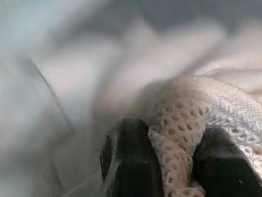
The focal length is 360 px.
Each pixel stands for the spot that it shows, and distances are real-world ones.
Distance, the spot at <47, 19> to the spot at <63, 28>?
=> 1.3 centimetres
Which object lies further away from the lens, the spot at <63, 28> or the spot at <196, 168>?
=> the spot at <63, 28>
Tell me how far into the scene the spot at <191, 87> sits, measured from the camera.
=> 8.9 centimetres
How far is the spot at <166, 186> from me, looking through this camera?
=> 6.7 centimetres
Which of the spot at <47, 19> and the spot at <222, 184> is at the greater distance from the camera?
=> the spot at <47, 19>
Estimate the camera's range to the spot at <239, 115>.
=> 9.2 centimetres
